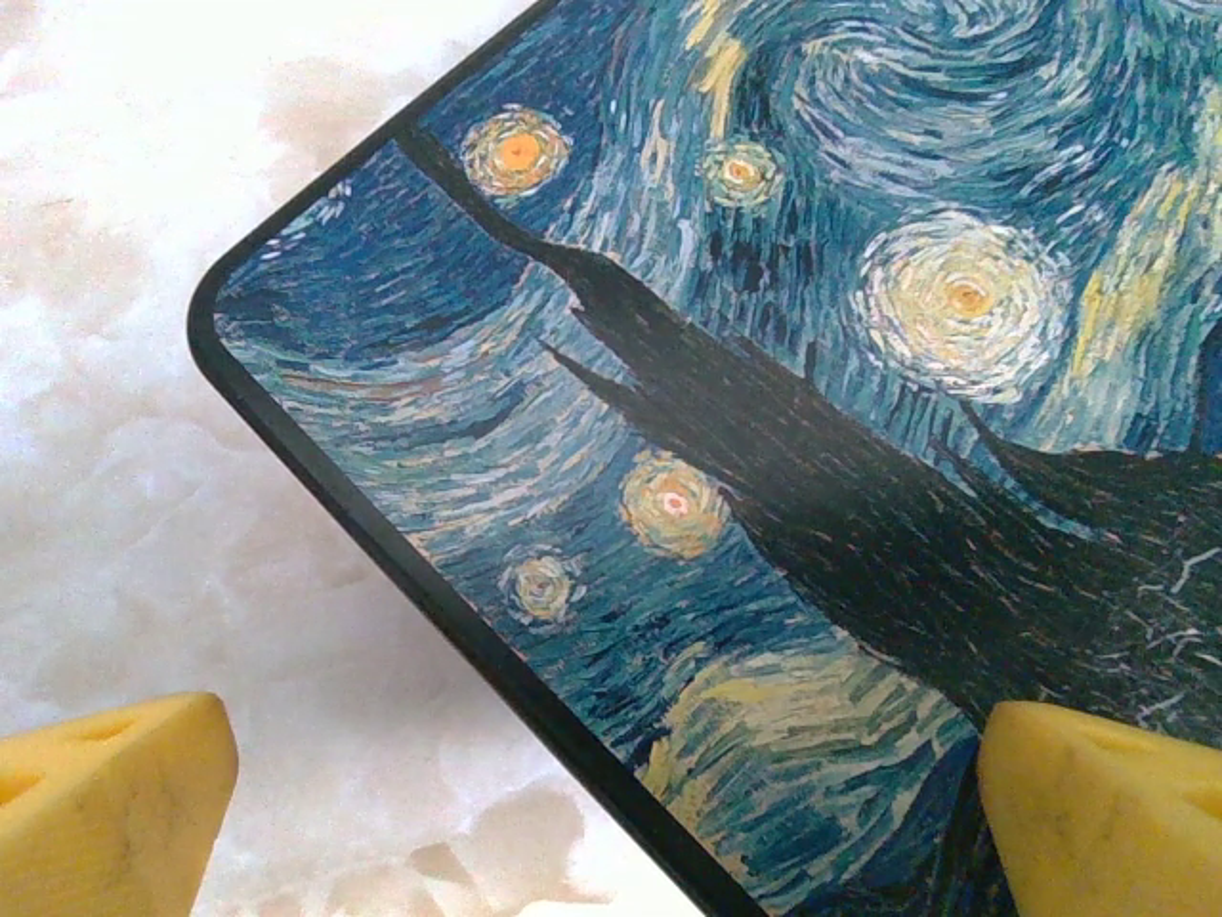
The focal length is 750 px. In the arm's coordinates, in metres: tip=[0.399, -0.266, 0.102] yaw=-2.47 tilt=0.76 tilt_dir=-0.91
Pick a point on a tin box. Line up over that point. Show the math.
Tin box: pixel (764, 383)
Going straight down, the gripper lands at: (604, 736)
Gap right in the image ≈ 0.025 m
Gap up in the image ≈ 0.051 m
Image right, in the arm's axes = (cos(yaw), sin(yaw)) = (cos(-2.47), sin(-2.47)) = (-0.783, -0.622)
Image up, in the arm's axes = (-sin(yaw), cos(yaw)) = (0.622, -0.783)
Move = gap right · image right + gap up · image up = 0.025 · (-0.783, -0.622) + 0.051 · (0.622, -0.783) = (0.012, -0.055) m
Target = tip + move = (0.399, -0.266) + (0.012, -0.055) = (0.411, -0.321) m
Length of the move = √(0.012² + (-0.055)²) = 0.056 m
Lined up already (within 0.02 m)? 0.056 ≥ 0.02, so no
